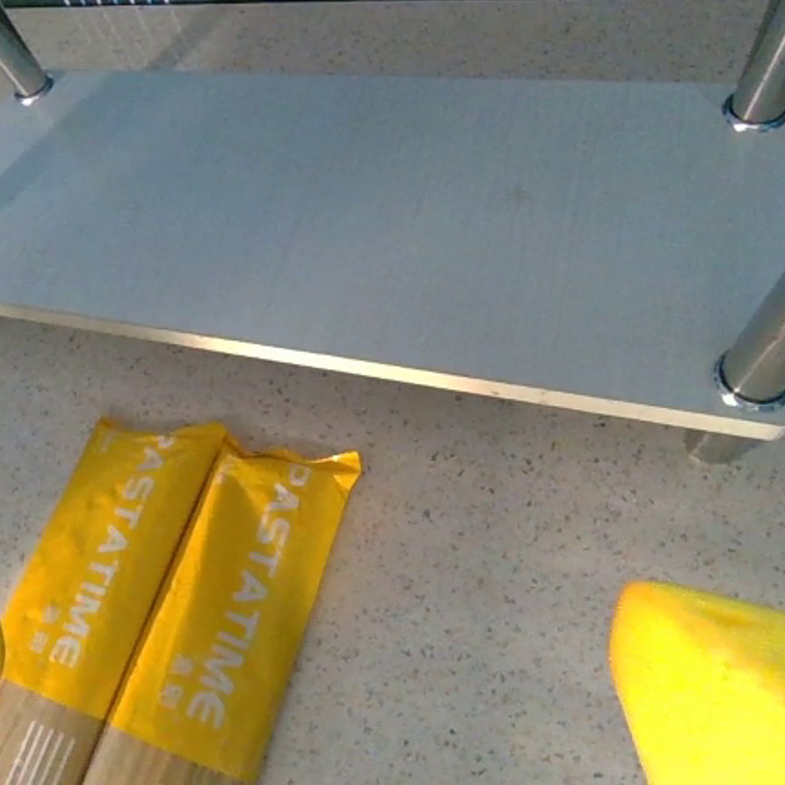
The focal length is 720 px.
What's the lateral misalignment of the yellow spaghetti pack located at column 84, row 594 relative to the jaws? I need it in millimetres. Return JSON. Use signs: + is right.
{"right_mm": -105}
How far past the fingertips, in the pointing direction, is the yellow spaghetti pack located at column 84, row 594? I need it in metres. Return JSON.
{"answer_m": 0.195}
